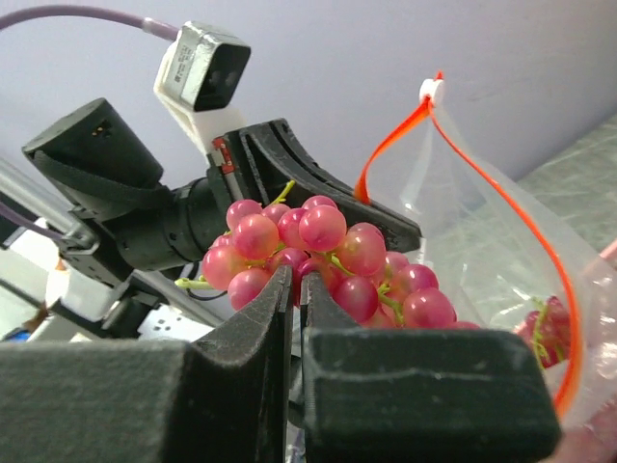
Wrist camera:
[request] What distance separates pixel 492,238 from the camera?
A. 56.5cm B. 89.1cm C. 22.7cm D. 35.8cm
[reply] A
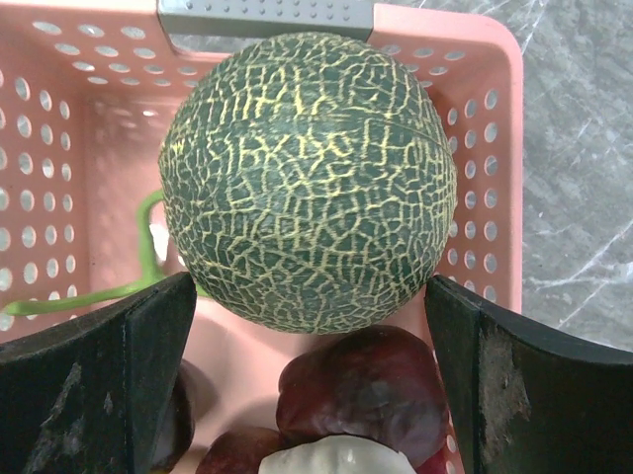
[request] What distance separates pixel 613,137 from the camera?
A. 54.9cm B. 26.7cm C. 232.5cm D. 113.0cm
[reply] B
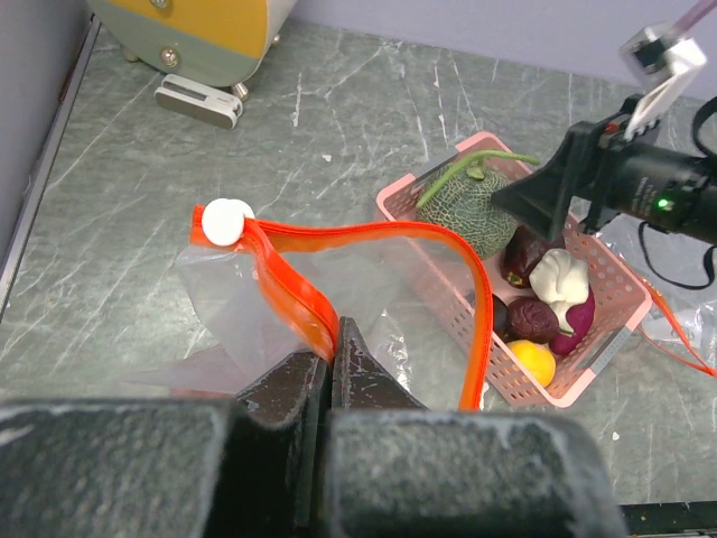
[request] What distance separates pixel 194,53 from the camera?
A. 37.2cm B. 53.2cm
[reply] B
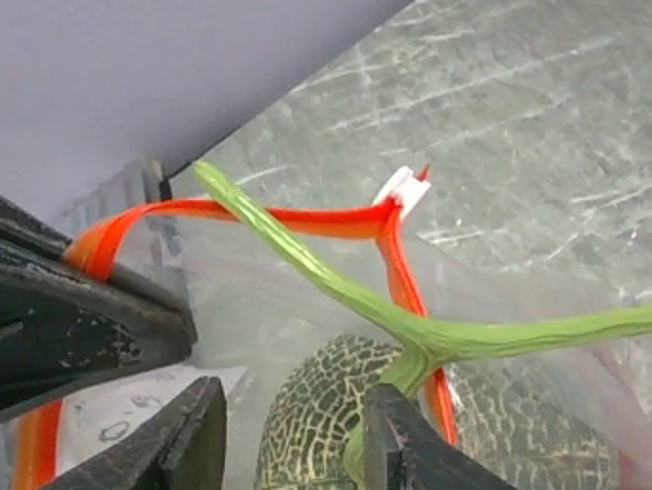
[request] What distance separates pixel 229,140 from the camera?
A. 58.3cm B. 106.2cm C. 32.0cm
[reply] A
